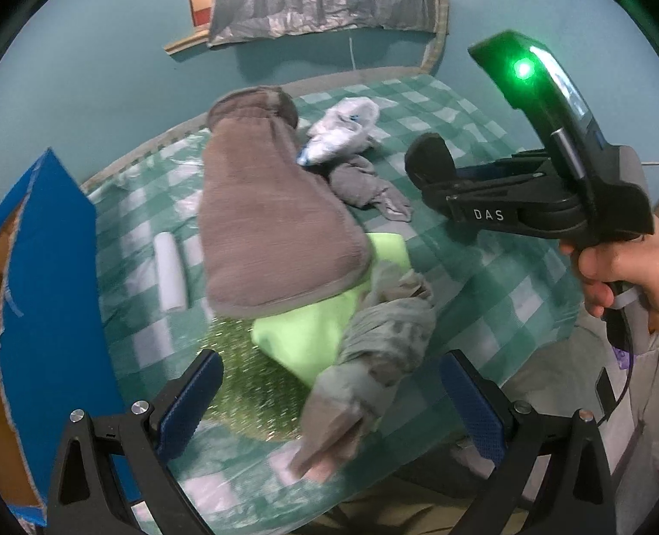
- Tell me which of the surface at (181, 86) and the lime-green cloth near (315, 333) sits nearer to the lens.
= lime-green cloth near (315, 333)
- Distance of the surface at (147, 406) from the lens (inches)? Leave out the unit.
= 2.4
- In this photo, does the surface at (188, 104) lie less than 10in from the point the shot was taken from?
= nope
